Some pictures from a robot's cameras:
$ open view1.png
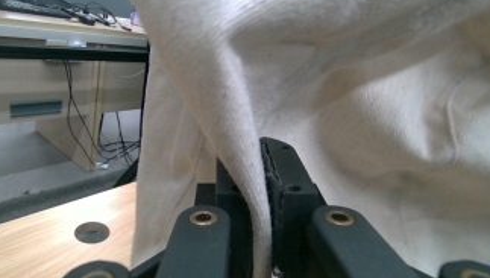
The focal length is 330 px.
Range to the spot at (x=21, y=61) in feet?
Estimated at 4.2 feet.
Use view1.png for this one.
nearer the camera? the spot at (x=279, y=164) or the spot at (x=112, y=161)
Going with the spot at (x=279, y=164).
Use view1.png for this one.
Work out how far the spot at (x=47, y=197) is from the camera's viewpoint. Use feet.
Depth: 4.7 feet.
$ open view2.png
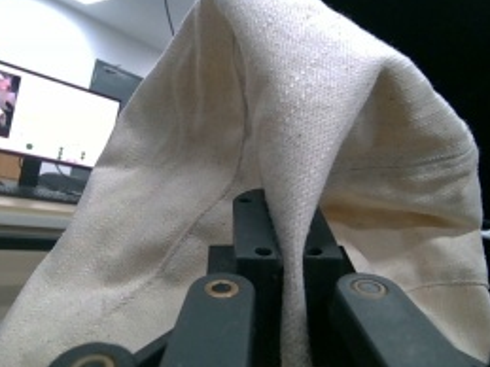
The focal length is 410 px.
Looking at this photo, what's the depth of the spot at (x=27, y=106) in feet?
5.7 feet or so.
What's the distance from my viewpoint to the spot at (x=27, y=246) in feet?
About 3.7 feet.
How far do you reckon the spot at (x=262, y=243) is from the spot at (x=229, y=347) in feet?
0.1 feet
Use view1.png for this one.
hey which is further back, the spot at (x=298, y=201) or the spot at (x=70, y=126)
The spot at (x=70, y=126), it's more distant.
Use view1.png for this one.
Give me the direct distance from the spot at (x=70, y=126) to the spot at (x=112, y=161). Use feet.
~1.0 feet
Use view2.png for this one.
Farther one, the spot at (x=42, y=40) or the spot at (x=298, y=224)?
The spot at (x=42, y=40) is more distant.
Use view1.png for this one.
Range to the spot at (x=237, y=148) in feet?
Depth: 0.3 feet.
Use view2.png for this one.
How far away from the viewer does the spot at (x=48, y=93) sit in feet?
Roughly 5.9 feet from the viewpoint.
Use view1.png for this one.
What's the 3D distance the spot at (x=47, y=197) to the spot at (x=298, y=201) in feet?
About 5.5 feet, straight-line.
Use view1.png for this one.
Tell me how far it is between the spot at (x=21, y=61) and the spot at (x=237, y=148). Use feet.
It comes to 5.0 feet.
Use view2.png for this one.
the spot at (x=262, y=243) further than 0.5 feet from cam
No
